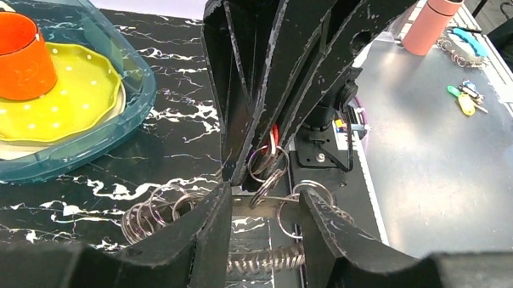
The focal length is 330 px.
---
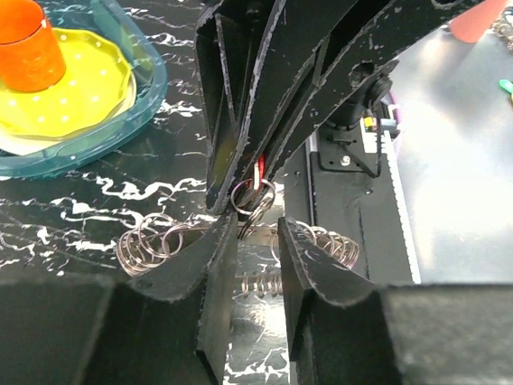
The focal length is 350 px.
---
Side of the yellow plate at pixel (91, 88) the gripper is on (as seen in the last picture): right
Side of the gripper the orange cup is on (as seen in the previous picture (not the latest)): left
